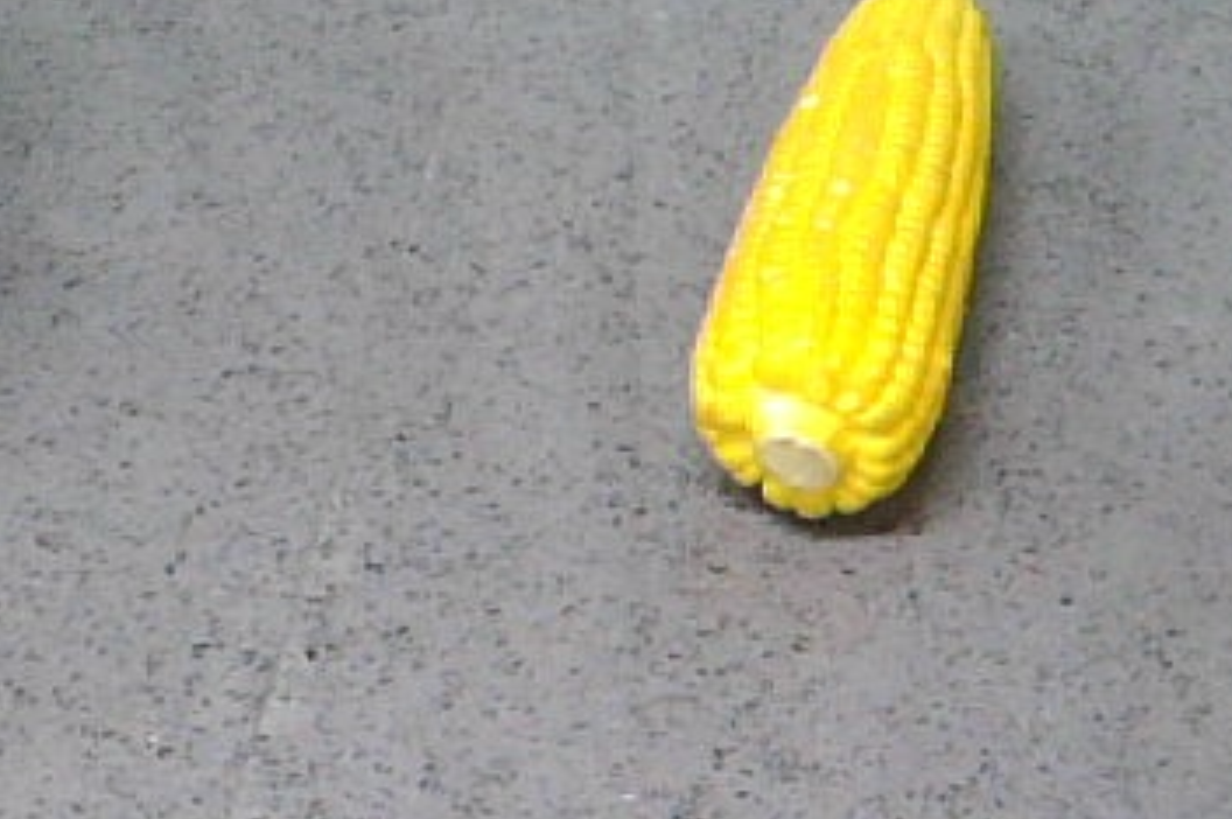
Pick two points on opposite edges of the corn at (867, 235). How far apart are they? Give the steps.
Physical size ≈ 4.9 cm
Opposite edges: (752, 195), (970, 272)
Size in the image = √((970 - 752)² + (272 - 195)²) = 231 px
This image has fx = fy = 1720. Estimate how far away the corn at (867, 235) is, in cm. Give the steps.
Distance from the camera = focal length · physical size / size in the image = 1720 · 4.9 / 231 = 36.5 cm
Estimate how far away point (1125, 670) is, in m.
0.338
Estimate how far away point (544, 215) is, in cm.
42.8
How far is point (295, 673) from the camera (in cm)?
34.0
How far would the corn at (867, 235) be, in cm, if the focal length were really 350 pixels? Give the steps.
Distance from the camera = focal length · physical size / size in the image = 350 · 4.9 / 231 = 7.4 cm
